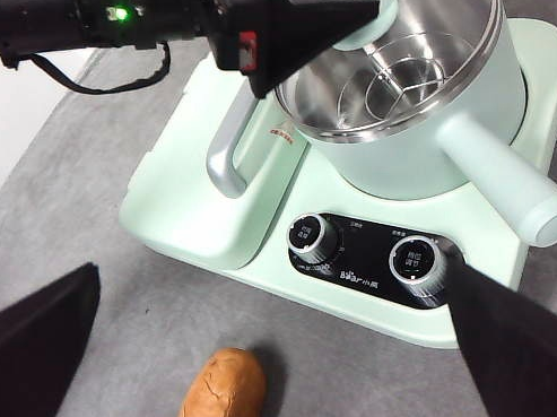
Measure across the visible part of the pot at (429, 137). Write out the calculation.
Actual span ≈ 13.8 cm
Edge pixels: (324, 153), (523, 80)
Span in the image = √((523 - 324)² + (153 - 80)²) = 212 px
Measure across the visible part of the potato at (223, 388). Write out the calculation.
Actual span ≈ 5.7 cm
Edge pixels: (190, 388), (264, 388)
Span in the image = 264 - 190 = 74 px
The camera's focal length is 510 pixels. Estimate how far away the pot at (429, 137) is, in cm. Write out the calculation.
Depth = focal length × actual span / span in the image = 510 × 13.8 / 212 = 33.2 cm
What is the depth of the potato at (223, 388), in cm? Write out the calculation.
Depth = focal length × actual span / span in the image = 510 × 5.7 / 74 = 39.3 cm
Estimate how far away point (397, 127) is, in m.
0.30
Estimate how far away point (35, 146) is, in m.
0.89
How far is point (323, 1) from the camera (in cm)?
28.5
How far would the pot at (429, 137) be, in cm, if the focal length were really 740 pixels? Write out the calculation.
Depth = focal length × actual span / span in the image = 740 × 13.8 / 212 = 48.2 cm
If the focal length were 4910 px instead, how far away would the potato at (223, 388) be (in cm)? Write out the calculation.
Depth = focal length × actual span / span in the image = 4910 × 5.7 / 74 = 378.2 cm
